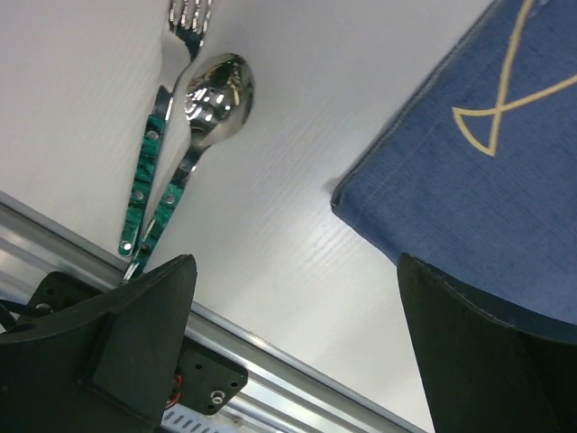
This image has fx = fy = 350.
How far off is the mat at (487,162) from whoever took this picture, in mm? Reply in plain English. In this image, the depth of the mat at (487,162) is roughly 254 mm.
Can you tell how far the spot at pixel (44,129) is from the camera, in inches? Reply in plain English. Relative to the camera, the spot at pixel (44,129) sits at a depth of 9.3 in.
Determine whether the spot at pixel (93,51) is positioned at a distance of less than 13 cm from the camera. no
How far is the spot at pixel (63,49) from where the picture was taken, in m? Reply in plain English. From the lens, the spot at pixel (63,49) is about 0.215 m away.
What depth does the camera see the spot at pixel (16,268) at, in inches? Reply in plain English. The spot at pixel (16,268) has a depth from the camera of 11.1 in.
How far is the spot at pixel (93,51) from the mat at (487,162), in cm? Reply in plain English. Taking depth into account, the spot at pixel (93,51) and the mat at (487,162) are 27.5 cm apart.
